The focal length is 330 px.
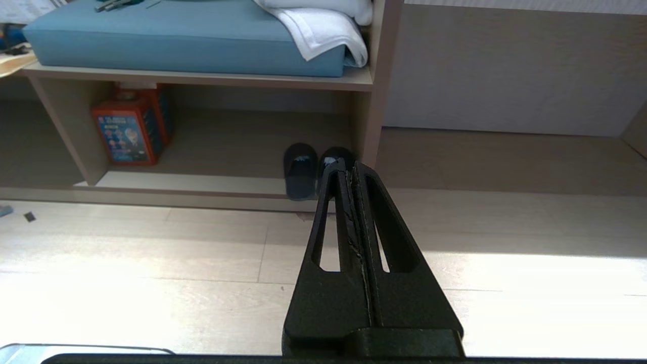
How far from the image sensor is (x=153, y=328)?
728 mm

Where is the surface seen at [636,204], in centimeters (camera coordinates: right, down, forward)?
(108.6, 8.1, 110.8)

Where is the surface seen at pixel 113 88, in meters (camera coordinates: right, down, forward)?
(-0.658, -0.290, 1.006)

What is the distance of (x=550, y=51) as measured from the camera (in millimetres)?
1193

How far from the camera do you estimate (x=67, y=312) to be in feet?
2.446

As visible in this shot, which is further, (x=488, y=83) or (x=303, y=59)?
(x=488, y=83)

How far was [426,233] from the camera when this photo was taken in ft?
3.209

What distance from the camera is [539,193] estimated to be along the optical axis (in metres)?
1.130

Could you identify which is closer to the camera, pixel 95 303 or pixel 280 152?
pixel 95 303

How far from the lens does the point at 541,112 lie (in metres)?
1.355

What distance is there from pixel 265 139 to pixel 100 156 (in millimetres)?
514

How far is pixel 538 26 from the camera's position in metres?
1.134

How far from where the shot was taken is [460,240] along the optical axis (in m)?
0.964

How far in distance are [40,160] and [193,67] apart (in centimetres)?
69.8

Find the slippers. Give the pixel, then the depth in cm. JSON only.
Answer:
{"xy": [301, 169], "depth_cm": 102.0}

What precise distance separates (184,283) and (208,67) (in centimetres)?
53.5

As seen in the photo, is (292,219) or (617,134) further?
(617,134)

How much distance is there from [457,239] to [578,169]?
682mm
